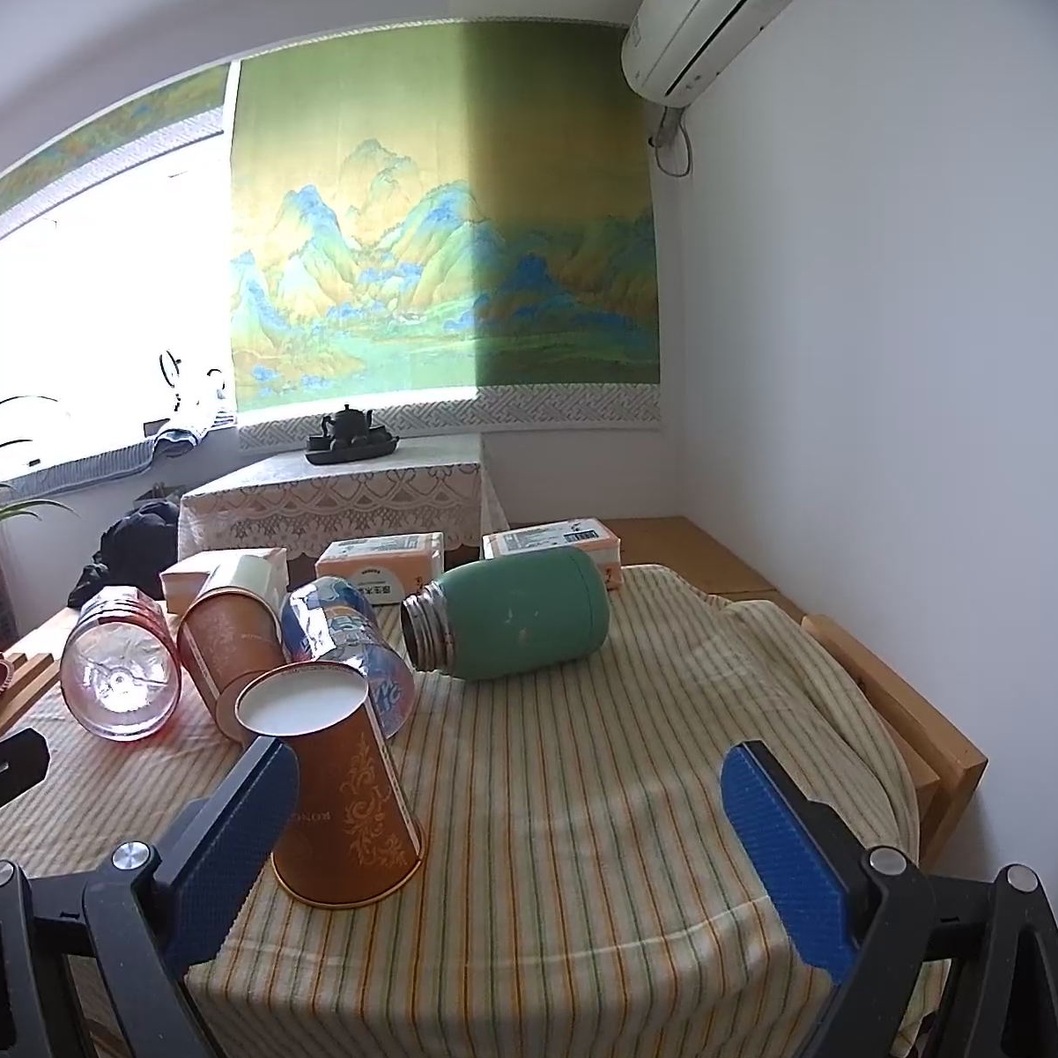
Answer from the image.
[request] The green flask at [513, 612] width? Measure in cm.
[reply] 7.4 centimeters
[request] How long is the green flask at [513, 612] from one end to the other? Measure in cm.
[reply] 12.9 centimeters
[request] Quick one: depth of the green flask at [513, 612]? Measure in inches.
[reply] 12.6 inches
